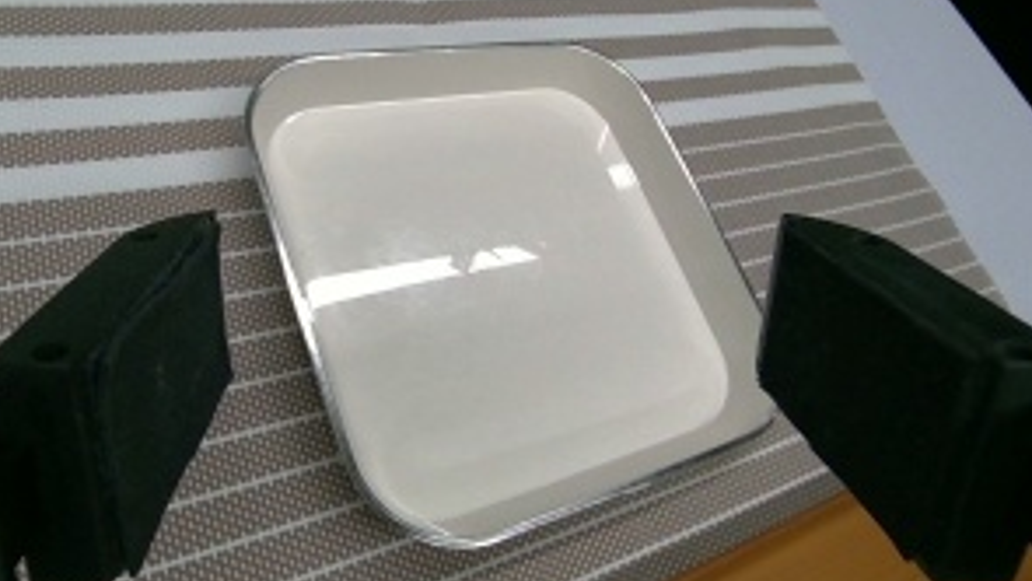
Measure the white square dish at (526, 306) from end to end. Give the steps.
True span ≈ 15.2 cm
Edges: (422, 49), (594, 497)
Span in the image = √((594 − 422)² + (497 − 49)²) = 480 px
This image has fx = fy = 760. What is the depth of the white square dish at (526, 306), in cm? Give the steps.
Distance = focal length × true span / span in the image = 760 × 15.2 / 480 = 24.1 cm
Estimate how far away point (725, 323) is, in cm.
26.2
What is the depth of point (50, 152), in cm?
20.9
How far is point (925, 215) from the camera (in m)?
0.34
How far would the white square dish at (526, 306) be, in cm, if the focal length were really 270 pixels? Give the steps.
Distance = focal length × true span / span in the image = 270 × 15.2 / 480 = 8.6 cm
